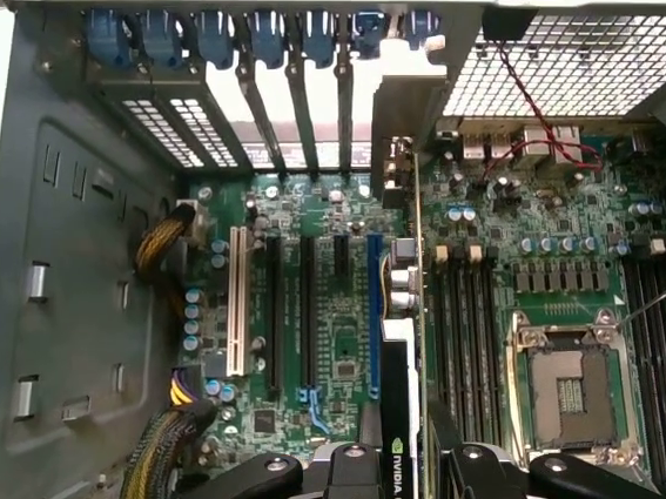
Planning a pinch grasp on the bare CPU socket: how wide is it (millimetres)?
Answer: 49
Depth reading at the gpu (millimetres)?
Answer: 121
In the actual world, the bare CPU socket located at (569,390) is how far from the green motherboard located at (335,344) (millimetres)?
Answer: 144
